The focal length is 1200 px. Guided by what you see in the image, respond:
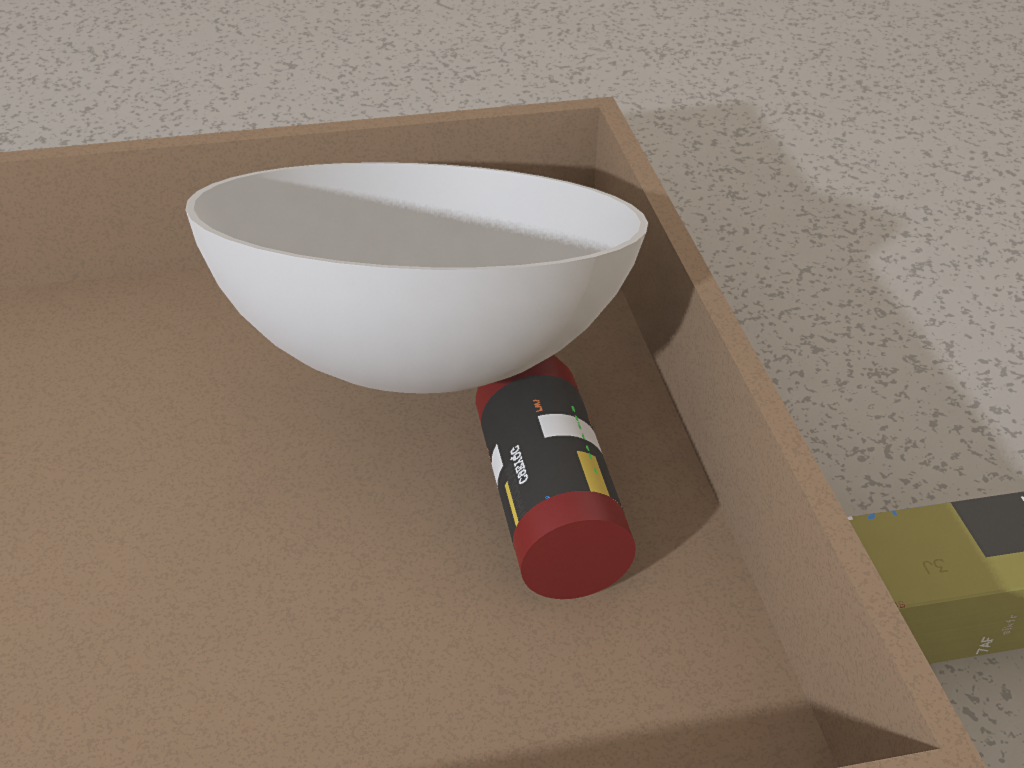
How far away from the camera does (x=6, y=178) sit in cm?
57.8

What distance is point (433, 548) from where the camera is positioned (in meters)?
0.486

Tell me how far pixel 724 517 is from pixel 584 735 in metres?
0.122

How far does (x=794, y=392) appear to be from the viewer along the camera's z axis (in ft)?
1.852

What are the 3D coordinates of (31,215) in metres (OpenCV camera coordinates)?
(-0.238, -0.083, 0.593)

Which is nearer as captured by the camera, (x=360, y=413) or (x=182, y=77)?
(x=360, y=413)

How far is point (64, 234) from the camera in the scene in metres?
0.603

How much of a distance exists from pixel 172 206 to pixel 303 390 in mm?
128

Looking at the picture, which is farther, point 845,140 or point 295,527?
point 845,140

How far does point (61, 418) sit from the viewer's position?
0.543 m

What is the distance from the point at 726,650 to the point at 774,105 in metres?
0.440

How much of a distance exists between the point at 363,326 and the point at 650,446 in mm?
171

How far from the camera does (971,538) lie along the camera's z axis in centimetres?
44.4

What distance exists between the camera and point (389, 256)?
55.7 cm

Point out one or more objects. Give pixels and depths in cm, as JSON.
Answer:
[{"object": "bottle", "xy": [554, 483], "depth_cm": 45.3}]

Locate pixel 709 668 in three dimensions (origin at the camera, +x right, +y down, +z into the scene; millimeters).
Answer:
(73, 105, 443)

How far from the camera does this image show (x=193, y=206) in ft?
1.509

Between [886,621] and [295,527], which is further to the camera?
[295,527]
